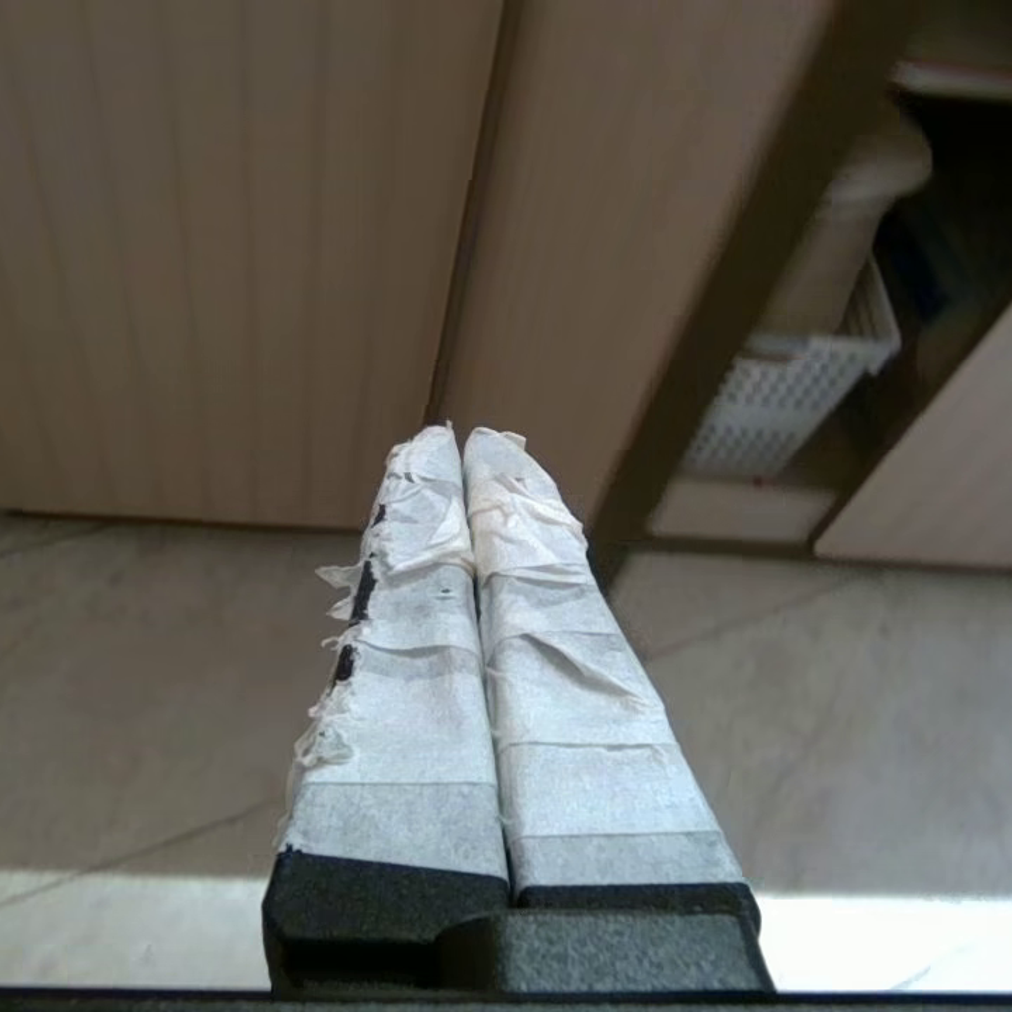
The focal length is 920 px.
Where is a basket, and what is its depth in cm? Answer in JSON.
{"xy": [792, 377], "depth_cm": 83.9}
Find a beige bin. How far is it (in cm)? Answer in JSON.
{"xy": [884, 170], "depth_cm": 72.6}
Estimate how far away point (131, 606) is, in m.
0.897
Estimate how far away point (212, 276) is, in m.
0.655
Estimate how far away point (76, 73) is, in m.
0.532
